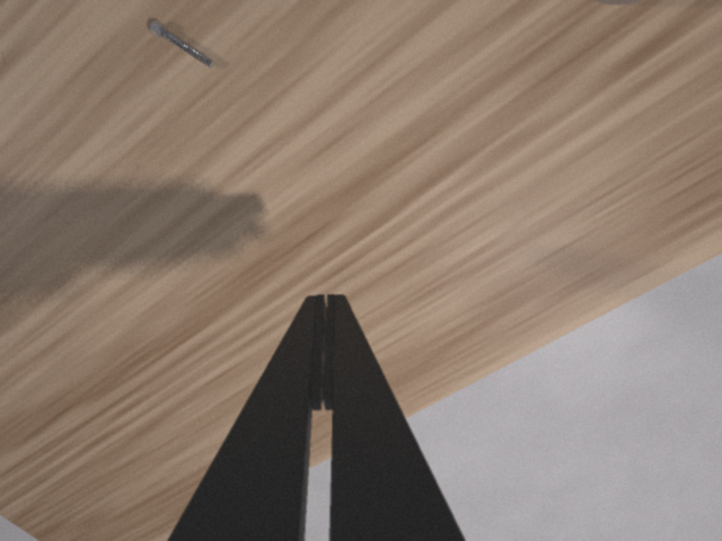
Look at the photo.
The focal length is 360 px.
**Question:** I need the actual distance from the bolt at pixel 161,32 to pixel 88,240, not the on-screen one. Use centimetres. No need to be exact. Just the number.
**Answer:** 10

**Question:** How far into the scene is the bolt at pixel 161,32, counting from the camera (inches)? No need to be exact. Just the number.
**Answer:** 5

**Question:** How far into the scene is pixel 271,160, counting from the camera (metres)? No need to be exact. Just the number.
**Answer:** 0.15

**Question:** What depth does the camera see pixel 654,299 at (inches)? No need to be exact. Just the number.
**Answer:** 7

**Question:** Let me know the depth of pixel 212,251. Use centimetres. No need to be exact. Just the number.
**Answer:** 17

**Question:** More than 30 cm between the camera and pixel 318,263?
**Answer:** no

